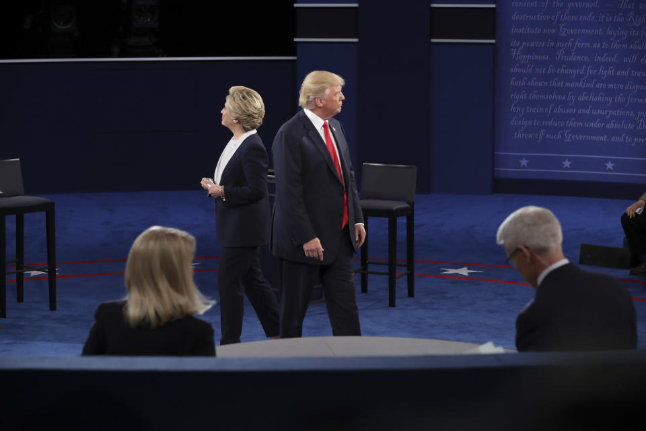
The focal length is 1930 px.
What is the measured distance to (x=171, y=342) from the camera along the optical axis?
17.7ft

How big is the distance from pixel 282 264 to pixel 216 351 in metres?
3.75

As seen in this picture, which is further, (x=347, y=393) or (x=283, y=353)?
(x=283, y=353)

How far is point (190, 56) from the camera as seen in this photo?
86.0 ft

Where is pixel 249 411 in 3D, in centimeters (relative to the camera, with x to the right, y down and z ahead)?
(-16, 42, 418)

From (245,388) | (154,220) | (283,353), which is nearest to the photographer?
(245,388)

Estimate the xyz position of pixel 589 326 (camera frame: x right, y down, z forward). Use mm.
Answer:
(716, 297, 5172)

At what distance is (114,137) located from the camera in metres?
23.4

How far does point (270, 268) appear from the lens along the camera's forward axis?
13.0 metres

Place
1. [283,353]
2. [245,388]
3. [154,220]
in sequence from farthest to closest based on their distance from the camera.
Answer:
[154,220] → [283,353] → [245,388]

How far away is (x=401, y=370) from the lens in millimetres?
4109

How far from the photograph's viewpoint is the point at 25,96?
2292cm

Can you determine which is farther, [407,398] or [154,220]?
[154,220]

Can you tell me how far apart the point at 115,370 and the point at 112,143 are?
63.9 ft

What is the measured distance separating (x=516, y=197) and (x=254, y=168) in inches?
491

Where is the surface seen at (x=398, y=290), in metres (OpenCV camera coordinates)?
(0.56, 0.56, 14.41)

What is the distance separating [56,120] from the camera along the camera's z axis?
909 inches

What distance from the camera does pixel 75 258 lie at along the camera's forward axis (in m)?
16.6

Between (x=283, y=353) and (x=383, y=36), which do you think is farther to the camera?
(x=383, y=36)

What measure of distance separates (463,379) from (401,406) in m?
0.15

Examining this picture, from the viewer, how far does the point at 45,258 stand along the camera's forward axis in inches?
651

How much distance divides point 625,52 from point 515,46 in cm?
149

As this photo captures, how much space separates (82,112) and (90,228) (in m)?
4.22
